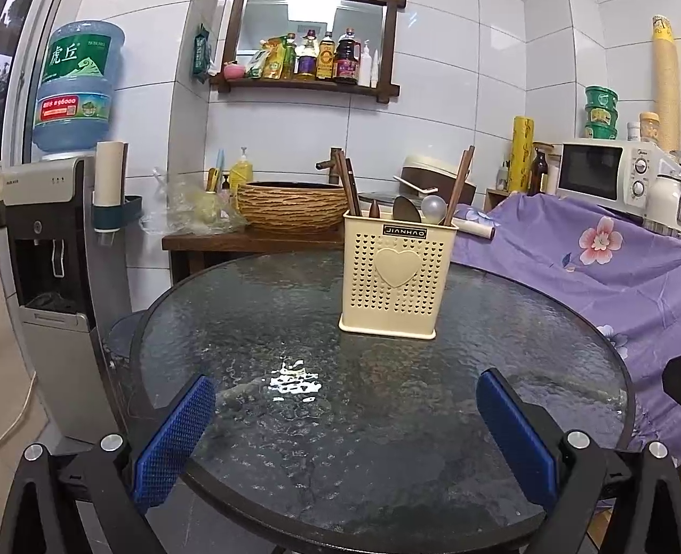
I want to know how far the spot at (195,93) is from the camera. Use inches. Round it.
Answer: I'd say 38 inches.
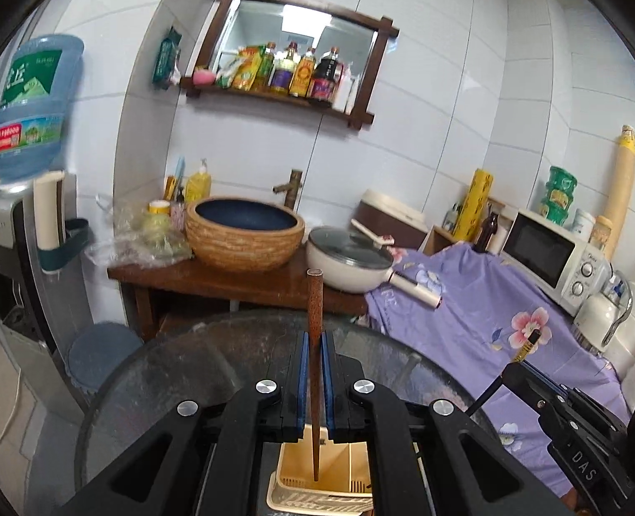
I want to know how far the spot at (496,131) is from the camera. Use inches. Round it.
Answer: I'd say 39 inches.
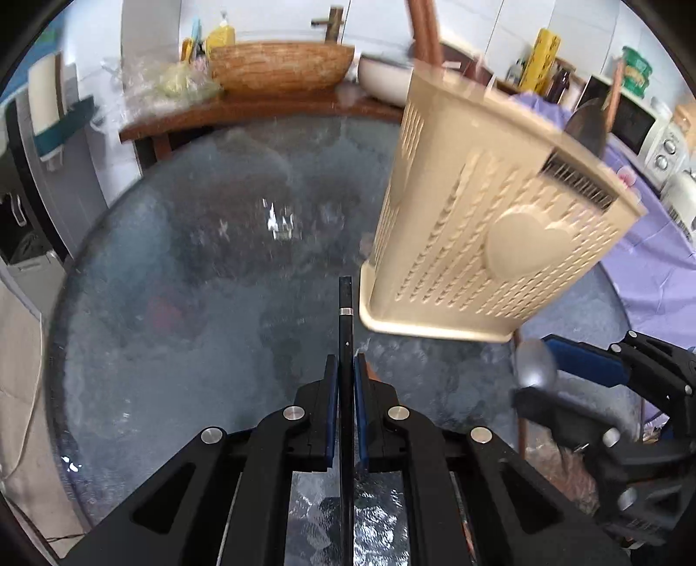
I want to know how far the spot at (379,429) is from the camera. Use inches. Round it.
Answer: I'd say 3 inches.
